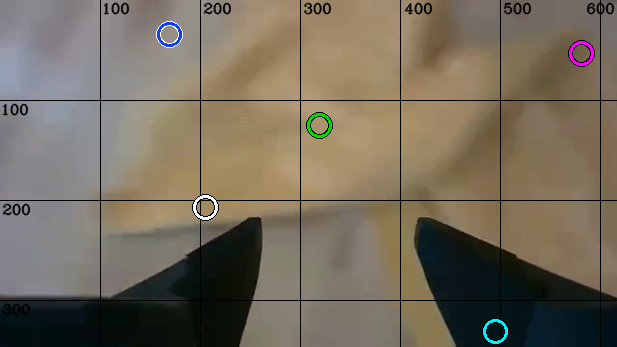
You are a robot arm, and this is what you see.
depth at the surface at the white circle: 0.27 metres
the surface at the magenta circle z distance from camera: 0.32 metres
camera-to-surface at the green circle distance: 0.28 metres
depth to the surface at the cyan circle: 0.07 metres
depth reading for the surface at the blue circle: 0.28 metres
